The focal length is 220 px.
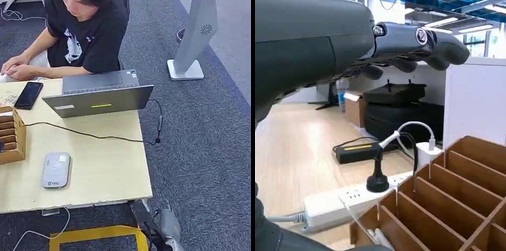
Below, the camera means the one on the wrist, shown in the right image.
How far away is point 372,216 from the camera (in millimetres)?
232

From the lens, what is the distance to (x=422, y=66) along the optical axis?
75.9 centimetres

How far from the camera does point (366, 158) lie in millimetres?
571

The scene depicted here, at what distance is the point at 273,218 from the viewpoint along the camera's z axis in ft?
1.069

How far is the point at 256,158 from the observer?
0.598 metres

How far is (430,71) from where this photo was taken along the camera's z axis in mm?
731

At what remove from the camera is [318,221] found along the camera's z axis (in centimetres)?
31.5

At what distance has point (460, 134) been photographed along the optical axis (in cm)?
46.5
